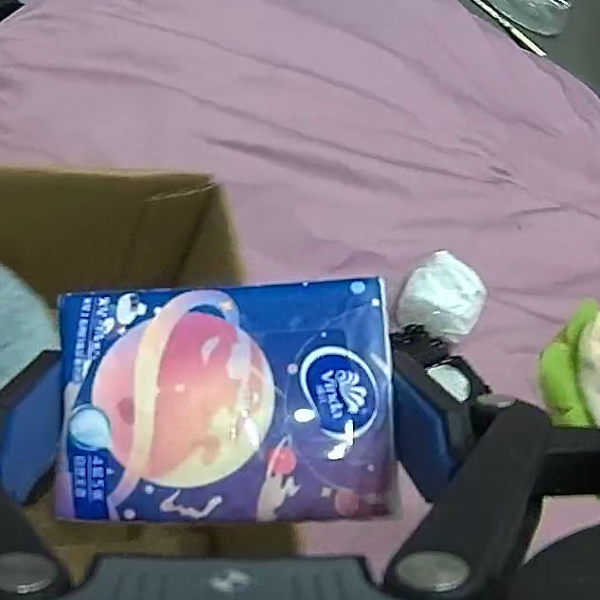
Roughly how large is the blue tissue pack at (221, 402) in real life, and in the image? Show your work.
True size ≈ 6.2 cm
Edge pixels: (64, 408), (391, 397)
Size in the image = sqrt((391 - 64)^2 + (408 - 397)^2) = 327 px
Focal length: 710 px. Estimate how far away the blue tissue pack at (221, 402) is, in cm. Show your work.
Distance from the camera = focal length * true size / size in the image = 710 * 6.2 / 327 = 13.5 cm
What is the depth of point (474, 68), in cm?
57.7
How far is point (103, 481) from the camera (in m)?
0.121
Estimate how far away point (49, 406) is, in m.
0.125
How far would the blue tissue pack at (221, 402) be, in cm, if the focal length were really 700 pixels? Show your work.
Distance from the camera = focal length * true size / size in the image = 700 * 6.2 / 327 = 13.3 cm
